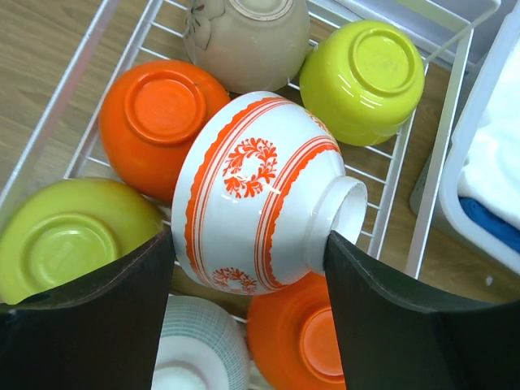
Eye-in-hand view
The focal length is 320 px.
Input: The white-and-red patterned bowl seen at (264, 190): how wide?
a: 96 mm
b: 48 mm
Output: a
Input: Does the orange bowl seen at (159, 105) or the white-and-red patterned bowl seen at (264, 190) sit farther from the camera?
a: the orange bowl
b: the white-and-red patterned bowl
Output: a
